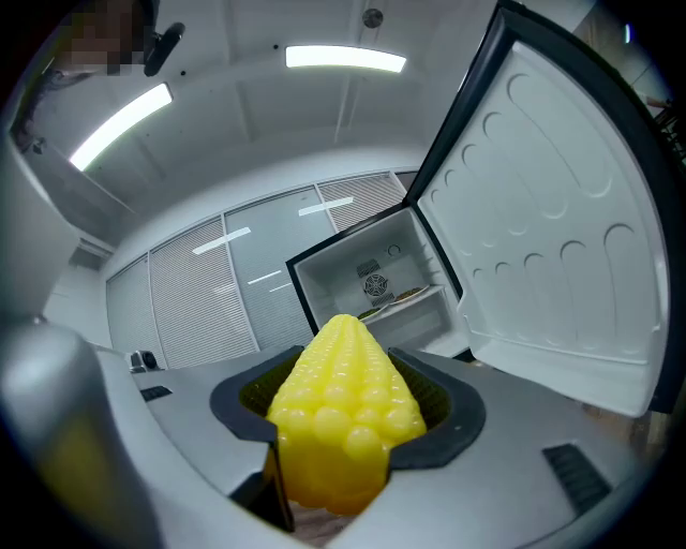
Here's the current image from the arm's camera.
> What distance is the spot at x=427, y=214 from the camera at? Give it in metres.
Roughly 0.327 m.
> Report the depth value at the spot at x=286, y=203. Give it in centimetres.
About 170.4 cm.
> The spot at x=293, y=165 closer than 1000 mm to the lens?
no
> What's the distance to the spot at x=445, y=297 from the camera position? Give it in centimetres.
Around 42.9 cm.
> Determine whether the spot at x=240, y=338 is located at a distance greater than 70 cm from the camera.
yes
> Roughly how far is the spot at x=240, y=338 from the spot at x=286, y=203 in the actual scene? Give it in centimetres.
147.9 cm
